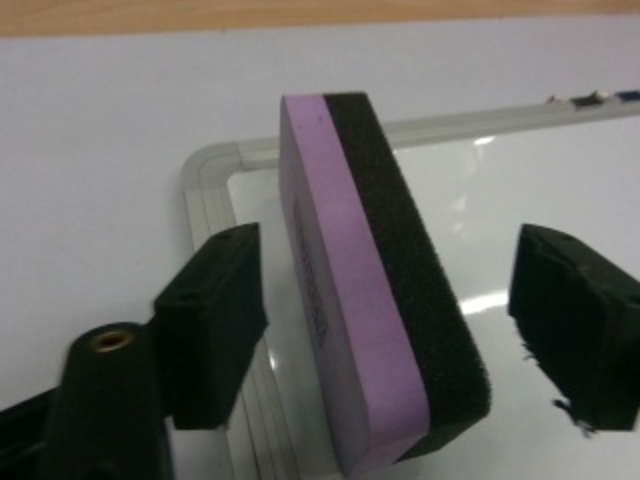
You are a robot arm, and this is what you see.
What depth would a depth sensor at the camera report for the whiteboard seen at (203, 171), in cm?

18.3

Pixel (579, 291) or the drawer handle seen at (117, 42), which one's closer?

not visible

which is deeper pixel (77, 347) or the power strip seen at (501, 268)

not in the image

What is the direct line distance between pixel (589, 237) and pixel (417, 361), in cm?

13.5

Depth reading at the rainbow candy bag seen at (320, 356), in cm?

no rainbow candy bag in view

